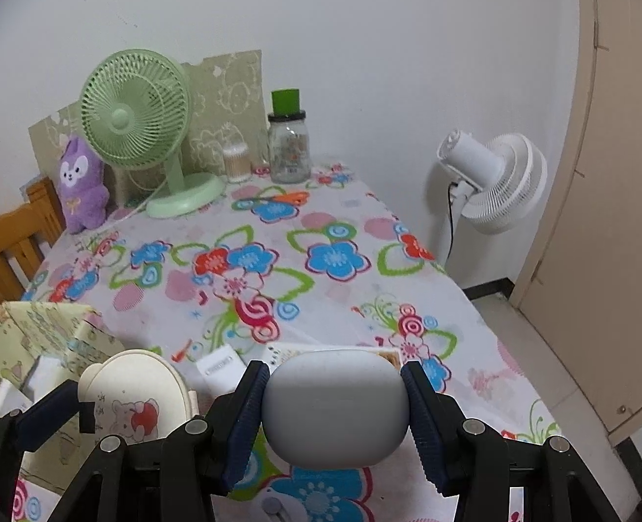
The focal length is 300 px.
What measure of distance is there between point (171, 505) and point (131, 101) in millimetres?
495

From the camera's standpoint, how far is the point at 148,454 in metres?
0.06

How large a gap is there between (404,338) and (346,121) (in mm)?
576

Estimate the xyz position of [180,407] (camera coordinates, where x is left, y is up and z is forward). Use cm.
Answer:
(6.4, -6.4, 11.3)

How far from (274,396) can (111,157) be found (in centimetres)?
51.6

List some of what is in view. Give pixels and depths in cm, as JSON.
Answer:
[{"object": "white fan", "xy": [499, 176], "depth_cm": 62.3}, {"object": "pale rounded case", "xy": [336, 405], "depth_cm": 9.6}]

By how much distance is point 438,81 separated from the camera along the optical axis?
655 mm

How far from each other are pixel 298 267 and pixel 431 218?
68.2 centimetres

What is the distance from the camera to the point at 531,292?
1122 mm

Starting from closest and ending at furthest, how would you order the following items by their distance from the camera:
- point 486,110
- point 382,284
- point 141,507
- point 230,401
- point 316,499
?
point 141,507
point 230,401
point 316,499
point 382,284
point 486,110

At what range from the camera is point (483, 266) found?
114.8 centimetres

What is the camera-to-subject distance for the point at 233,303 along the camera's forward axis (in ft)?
1.07

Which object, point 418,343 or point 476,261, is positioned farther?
point 476,261

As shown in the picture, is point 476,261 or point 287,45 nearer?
point 287,45

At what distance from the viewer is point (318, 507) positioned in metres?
0.16

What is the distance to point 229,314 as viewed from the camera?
1.033 ft

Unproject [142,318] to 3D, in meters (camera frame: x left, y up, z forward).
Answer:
(0.216, -0.064, 0.315)

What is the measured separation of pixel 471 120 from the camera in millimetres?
739
